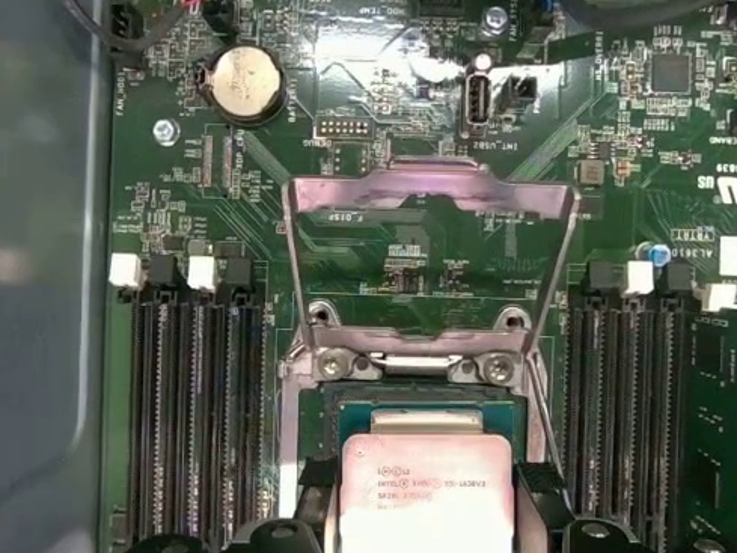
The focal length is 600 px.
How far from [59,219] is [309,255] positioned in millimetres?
67

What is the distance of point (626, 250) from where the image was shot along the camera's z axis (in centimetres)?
17.3

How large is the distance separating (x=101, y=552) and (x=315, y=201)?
0.402 ft

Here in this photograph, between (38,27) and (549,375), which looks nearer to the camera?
(38,27)

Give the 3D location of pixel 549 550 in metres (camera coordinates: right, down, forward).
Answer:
(0.034, 0.051, 0.111)

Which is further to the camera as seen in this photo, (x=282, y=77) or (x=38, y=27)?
(x=282, y=77)

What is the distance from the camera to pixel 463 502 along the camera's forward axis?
0.485 feet

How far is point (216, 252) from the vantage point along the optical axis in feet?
0.58

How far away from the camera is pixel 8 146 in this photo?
0.14 m

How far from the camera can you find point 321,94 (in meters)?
0.18

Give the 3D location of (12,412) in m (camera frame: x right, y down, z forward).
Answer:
(-0.084, 0.032, 0.145)

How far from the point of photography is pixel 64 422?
0.17m

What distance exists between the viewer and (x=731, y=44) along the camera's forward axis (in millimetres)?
170

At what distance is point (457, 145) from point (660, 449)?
0.351 ft

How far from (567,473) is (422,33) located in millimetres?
137

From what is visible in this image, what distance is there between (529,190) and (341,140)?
58 mm

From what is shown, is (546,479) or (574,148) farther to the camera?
(574,148)

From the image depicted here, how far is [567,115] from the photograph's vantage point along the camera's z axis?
0.17m

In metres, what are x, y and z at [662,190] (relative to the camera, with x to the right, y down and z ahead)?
(0.087, -0.026, 0.172)

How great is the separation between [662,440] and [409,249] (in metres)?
0.09

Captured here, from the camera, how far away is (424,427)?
153mm
